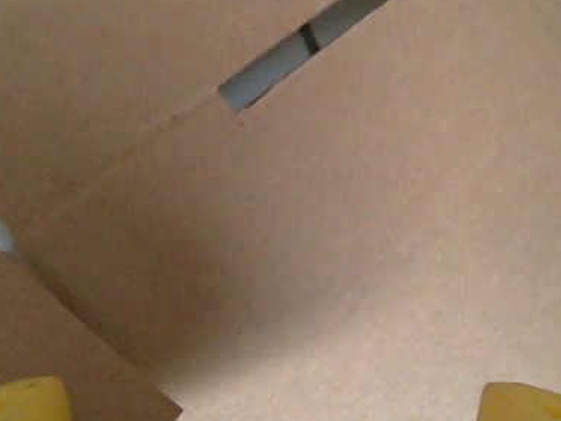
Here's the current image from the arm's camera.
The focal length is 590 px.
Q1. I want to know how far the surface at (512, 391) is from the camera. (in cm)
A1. The surface at (512, 391) sits about 8.6 cm away.

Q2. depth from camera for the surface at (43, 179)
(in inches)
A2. 4.7 in.

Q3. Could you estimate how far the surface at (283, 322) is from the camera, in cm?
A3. I'd estimate 13.6 cm.

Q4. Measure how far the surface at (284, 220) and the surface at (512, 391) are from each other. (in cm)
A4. 6.5 cm

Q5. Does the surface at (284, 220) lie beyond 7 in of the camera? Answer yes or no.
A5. No

